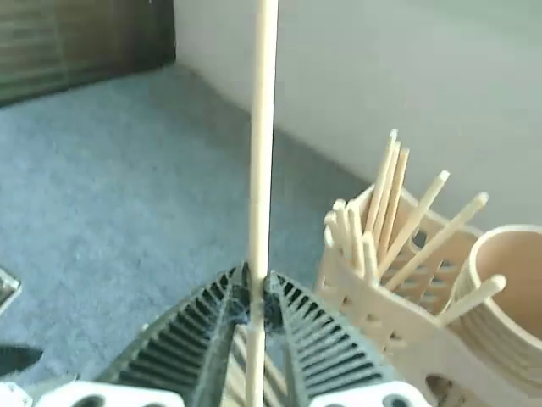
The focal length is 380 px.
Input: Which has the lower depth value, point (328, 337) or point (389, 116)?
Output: point (328, 337)
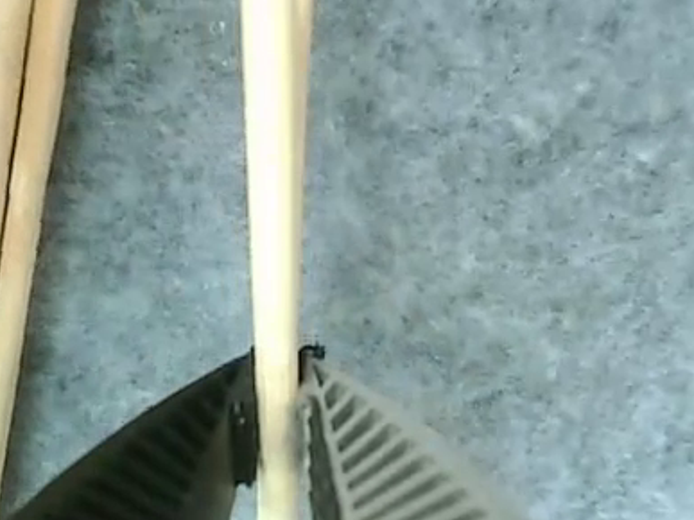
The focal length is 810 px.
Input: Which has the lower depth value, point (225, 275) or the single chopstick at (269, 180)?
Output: single chopstick at (269, 180)
